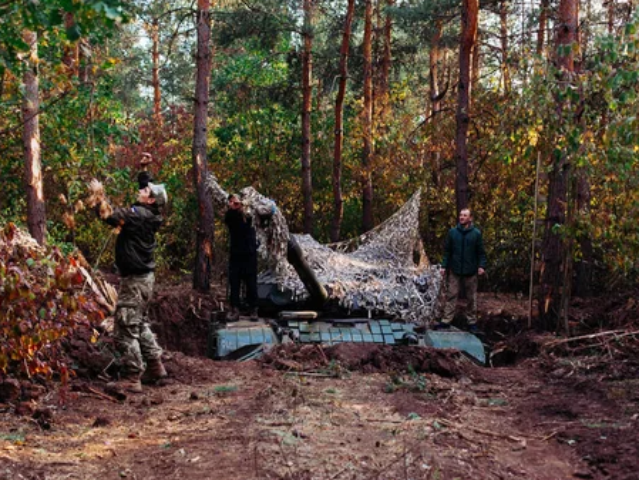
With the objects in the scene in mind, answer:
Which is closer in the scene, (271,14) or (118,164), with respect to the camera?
(271,14)

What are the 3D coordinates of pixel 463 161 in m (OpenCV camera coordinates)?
(2.57, -1.40, 15.97)

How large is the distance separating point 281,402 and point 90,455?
73.1 inches

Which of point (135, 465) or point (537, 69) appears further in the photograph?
point (537, 69)

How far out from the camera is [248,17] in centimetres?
2020

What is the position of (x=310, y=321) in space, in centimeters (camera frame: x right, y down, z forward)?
(-11, 100, 1101)

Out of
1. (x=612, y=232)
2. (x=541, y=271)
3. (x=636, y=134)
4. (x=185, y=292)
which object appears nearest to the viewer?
(x=636, y=134)

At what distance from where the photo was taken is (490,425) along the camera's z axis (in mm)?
6763

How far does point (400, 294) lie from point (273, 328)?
7.16 ft

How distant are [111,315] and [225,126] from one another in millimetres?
12032

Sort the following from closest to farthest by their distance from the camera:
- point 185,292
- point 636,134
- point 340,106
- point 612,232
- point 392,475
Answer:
point 392,475 → point 636,134 → point 612,232 → point 185,292 → point 340,106

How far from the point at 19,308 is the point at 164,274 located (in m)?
13.9

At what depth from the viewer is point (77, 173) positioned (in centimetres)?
1354

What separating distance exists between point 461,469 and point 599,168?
15.6 feet

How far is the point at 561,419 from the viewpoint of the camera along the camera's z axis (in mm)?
6832

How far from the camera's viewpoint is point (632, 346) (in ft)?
28.2

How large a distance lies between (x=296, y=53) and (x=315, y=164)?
2779 mm

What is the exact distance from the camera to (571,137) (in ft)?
27.0

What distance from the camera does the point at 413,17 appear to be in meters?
19.9

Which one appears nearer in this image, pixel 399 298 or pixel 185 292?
pixel 399 298

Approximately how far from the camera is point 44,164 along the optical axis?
1442 cm

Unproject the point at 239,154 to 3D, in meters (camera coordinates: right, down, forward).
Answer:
(-1.91, -2.04, 21.20)

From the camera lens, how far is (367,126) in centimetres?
2147
